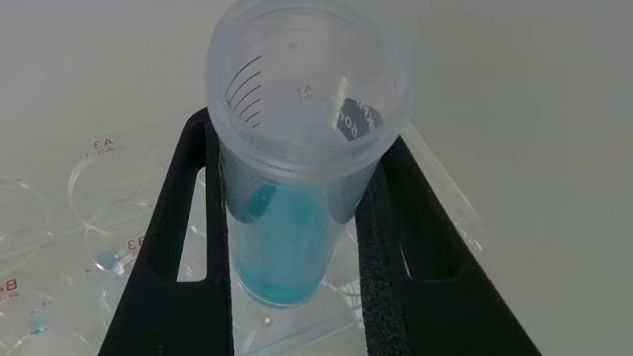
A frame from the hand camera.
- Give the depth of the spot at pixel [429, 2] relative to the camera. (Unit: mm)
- 354mm
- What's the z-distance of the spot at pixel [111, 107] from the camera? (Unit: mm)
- 253mm
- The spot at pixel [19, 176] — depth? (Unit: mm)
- 221mm
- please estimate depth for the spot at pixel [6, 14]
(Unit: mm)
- 266mm
